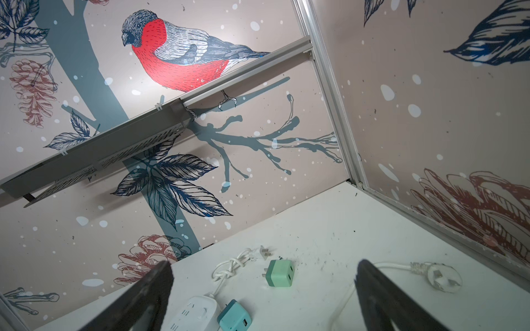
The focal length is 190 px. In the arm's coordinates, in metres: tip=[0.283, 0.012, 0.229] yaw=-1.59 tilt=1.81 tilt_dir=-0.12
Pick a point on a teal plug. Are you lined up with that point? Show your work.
Teal plug: pixel (234, 320)
Where the gripper would land if lowered vertically: below the image
Error right in the image: about -0.131 m
Error up in the image: about 0.167 m
Image right, in the arm's axes = (cos(yaw), sin(yaw)) = (cos(-1.59), sin(-1.59)) = (-0.019, -1.000)
Image up, in the arm's axes = (-sin(yaw), cos(yaw)) = (1.000, -0.019)
Move = error right * image right + error up * image up = -0.131 * (-0.019, -1.000) + 0.167 * (1.000, -0.019) = (0.169, 0.128) m
Goal = tip + move = (0.283, 0.012) + (0.169, 0.128) = (0.452, 0.140) m
Length of the move = sqrt(0.169^2 + 0.128^2) = 0.212 m
Lined up (within 0.02 m)? 0.212 >= 0.02, so no
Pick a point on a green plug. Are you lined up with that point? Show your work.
Green plug: pixel (280, 271)
Where the gripper would land if lowered vertically: below the image
Error right in the image: about -0.044 m
Error up in the image: about 0.223 m
Image right, in the arm's axes = (cos(yaw), sin(yaw)) = (cos(-1.59), sin(-1.59)) = (-0.019, -1.000)
Image up, in the arm's axes = (-sin(yaw), cos(yaw)) = (1.000, -0.019)
Move = error right * image right + error up * image up = -0.044 * (-0.019, -1.000) + 0.223 * (1.000, -0.019) = (0.224, 0.040) m
Goal = tip + move = (0.283, 0.012) + (0.224, 0.040) = (0.507, 0.052) m
Length of the move = sqrt(0.224^2 + 0.040^2) = 0.228 m
Lined up (within 0.02 m)? 0.228 >= 0.02, so no
